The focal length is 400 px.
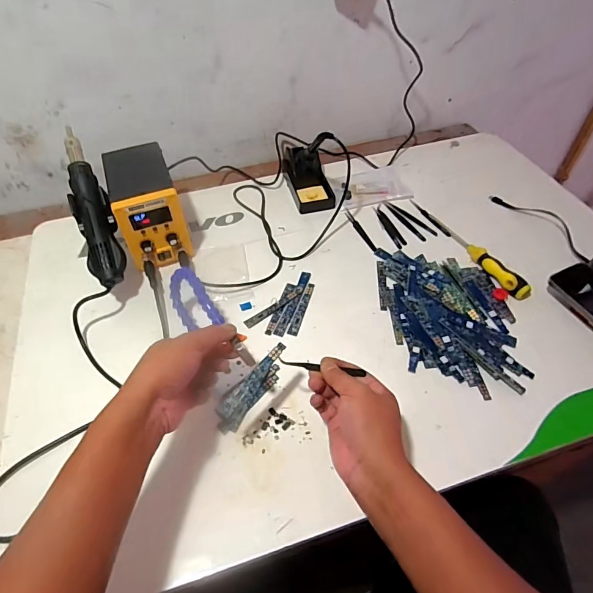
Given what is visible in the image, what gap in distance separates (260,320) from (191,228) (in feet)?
0.817

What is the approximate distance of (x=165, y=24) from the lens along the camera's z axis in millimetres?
645

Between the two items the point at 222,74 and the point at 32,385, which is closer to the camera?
the point at 32,385

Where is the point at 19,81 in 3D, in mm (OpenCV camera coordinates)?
(-454, -352, 635)

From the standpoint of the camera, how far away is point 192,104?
0.743 metres

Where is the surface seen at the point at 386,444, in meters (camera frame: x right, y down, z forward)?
(0.082, 0.135, 0.378)

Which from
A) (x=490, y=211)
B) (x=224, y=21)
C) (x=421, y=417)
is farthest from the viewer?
(x=490, y=211)

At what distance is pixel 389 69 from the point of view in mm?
809

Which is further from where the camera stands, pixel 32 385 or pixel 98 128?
pixel 98 128

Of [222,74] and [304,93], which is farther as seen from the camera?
[304,93]

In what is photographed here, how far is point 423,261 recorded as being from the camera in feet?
2.131

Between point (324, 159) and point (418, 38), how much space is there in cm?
29.7

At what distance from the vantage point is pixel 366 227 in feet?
2.360

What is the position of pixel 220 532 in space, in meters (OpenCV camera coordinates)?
(-0.080, 0.246, 0.428)

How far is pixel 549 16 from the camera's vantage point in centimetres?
84.0

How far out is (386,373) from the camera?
547 millimetres

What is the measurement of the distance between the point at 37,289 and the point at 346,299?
49.6 centimetres

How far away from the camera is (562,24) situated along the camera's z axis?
864 mm

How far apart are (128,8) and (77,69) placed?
130 mm

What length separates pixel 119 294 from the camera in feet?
2.019

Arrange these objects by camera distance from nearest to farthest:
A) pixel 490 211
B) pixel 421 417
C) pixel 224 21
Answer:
1. pixel 421 417
2. pixel 224 21
3. pixel 490 211

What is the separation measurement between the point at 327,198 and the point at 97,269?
0.412m

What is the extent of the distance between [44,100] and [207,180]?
310mm
